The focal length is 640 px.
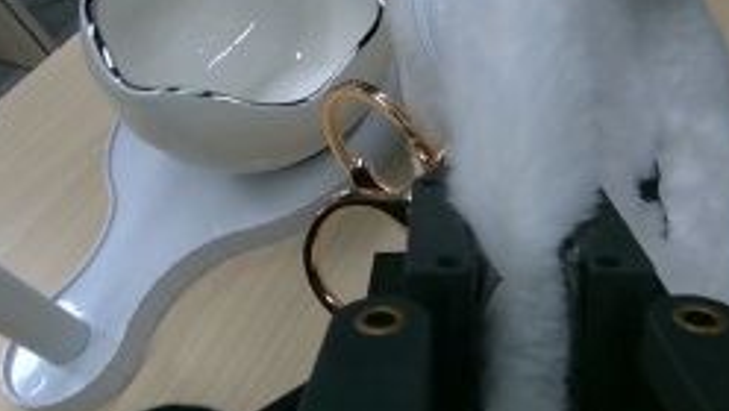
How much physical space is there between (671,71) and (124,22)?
21.4 centimetres

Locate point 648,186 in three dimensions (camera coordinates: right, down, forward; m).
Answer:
(0.063, -0.004, 0.135)

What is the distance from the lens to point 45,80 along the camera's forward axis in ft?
1.467

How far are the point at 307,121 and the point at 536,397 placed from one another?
19.6cm

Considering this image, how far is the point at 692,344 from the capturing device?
0.064m

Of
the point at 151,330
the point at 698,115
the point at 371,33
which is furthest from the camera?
the point at 151,330

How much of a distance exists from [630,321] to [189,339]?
9.54 inches

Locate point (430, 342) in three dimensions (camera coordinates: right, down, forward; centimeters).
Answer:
(0.7, 1.5, 7.0)

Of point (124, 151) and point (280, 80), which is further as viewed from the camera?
point (124, 151)

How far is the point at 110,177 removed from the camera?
34.5 cm

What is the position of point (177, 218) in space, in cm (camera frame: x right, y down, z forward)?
(-8.6, 0.6, 31.5)

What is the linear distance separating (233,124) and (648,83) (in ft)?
0.544

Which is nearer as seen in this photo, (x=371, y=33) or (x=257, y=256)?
(x=371, y=33)

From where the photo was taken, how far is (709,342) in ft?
0.211

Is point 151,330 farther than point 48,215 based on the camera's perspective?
No

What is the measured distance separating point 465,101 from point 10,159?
377mm

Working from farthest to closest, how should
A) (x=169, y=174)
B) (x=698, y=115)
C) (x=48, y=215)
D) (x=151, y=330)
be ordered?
1. (x=48, y=215)
2. (x=169, y=174)
3. (x=151, y=330)
4. (x=698, y=115)

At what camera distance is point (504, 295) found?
0.294 ft

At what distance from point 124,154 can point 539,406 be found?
311 millimetres

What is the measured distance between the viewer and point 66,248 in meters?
0.347

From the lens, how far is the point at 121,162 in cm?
35.1

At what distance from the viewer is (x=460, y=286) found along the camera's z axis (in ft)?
0.270

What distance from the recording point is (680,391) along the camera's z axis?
60mm
